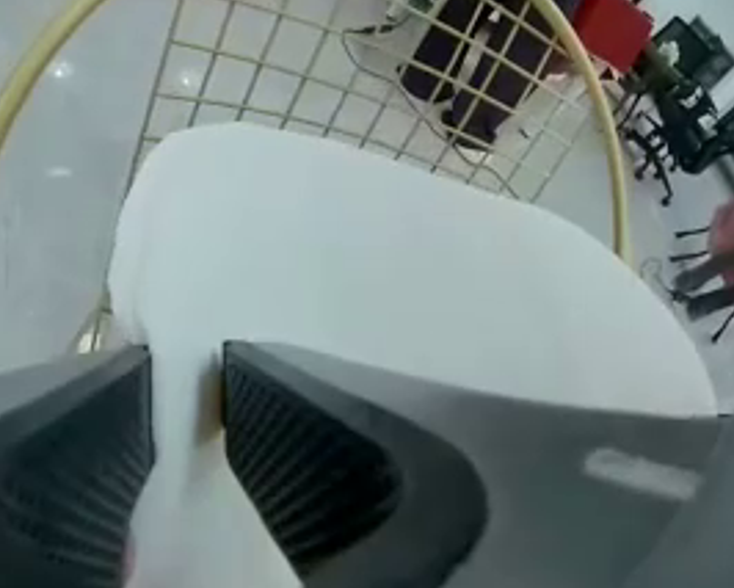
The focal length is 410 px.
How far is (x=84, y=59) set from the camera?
30.30 inches

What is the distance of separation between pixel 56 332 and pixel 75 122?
1.612ft

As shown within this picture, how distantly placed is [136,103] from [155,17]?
1.323ft

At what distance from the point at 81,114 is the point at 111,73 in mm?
179

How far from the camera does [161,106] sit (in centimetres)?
88.1

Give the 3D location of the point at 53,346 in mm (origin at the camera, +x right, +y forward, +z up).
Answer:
(-504, 593, -125)

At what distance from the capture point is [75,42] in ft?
2.50

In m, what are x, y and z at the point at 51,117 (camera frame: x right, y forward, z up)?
(-0.676, 0.676, 0.365)

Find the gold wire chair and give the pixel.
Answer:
[92, 4]

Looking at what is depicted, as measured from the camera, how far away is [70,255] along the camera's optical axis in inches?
25.49

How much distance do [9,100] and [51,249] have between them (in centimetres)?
64.7

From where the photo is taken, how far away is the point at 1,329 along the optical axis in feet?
1.76

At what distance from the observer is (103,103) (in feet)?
2.54

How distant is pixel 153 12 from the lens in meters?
0.96

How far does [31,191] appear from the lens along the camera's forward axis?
61.9 centimetres
